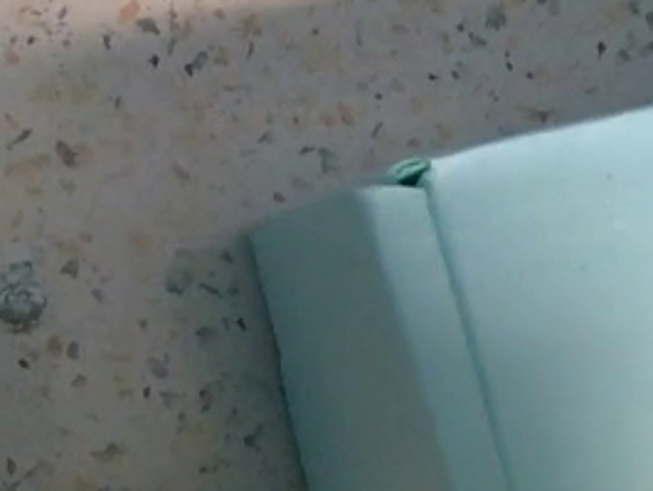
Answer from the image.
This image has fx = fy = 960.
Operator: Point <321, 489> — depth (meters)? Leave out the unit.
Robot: 0.127
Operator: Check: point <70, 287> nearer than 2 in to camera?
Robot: No.
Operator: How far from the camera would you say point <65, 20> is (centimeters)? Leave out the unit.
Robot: 12.4
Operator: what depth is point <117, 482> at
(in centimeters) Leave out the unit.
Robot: 12.0
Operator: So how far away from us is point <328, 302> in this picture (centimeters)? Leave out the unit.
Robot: 11.4
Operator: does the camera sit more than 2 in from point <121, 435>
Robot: Yes.
